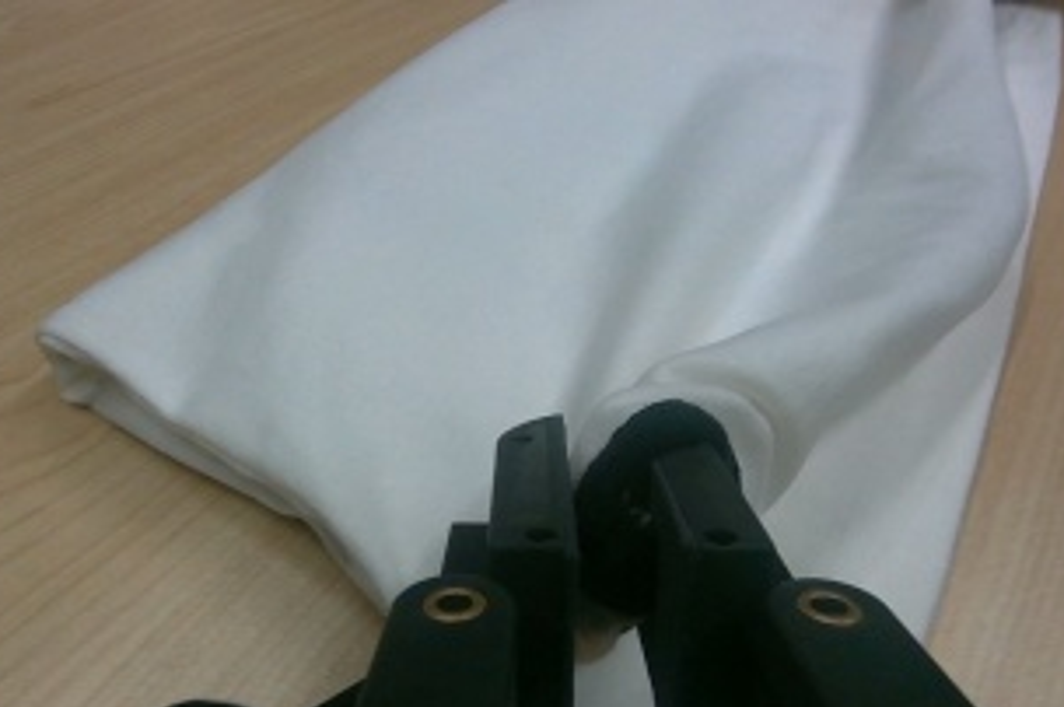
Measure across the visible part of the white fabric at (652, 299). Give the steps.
True size ≈ 21.3 cm
Opposite edges: (120, 272), (1008, 318)
Size in the image = √((1008 − 120)² + (318 − 272)²) = 889 px
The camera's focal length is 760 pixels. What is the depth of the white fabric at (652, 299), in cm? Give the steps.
Distance = focal length × true size ÷ size in the image = 760 × 21.3 ÷ 889 = 18.2 cm
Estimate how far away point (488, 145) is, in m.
0.21
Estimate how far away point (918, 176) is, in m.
0.20
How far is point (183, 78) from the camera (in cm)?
26.0
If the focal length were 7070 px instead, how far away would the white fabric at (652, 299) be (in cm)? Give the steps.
Distance = focal length × true size ÷ size in the image = 7070 × 21.3 ÷ 889 = 169.4 cm
